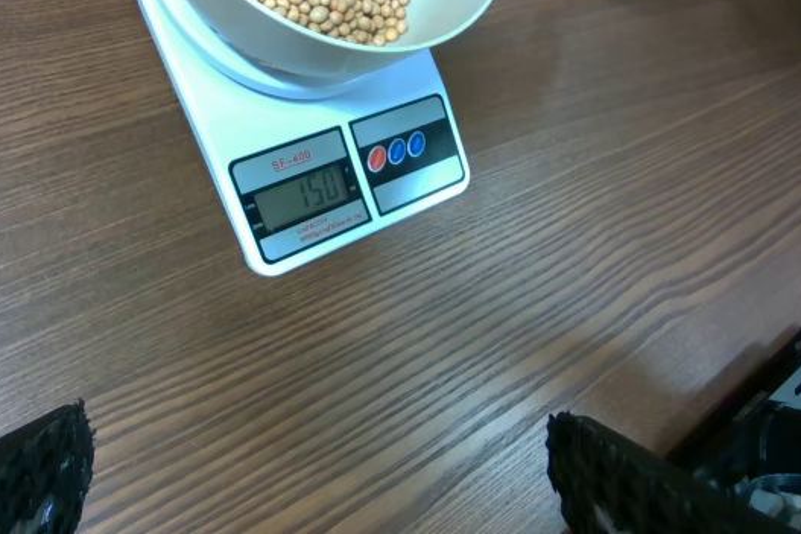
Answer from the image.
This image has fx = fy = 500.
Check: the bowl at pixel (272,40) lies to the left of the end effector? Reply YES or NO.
YES.
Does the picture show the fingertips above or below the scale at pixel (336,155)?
Below.
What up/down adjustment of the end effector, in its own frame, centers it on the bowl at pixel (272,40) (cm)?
Up: 6.5 cm.
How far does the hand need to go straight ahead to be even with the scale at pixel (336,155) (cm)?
Around 19.5 cm.
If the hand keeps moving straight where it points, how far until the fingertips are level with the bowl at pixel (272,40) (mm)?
Around 138 mm.
